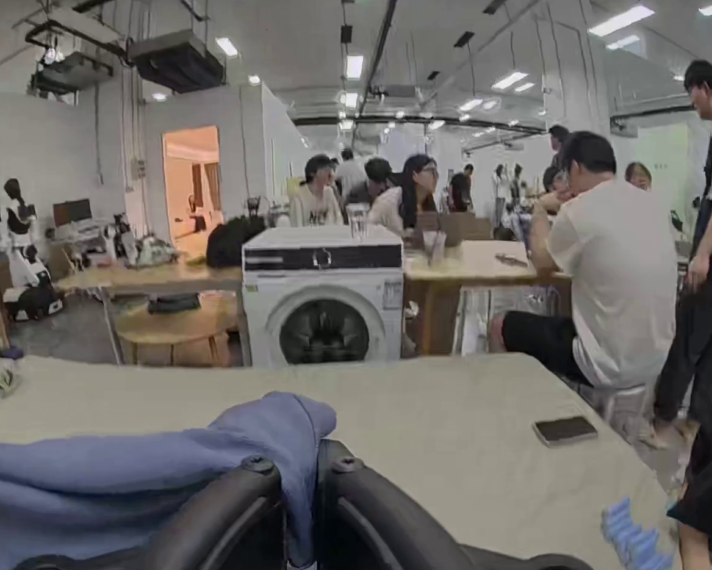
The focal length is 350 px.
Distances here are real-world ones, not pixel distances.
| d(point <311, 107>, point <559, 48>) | 5.64 meters. |
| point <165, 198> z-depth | 5.64 meters. |
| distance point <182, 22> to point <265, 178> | 4.02 meters. |
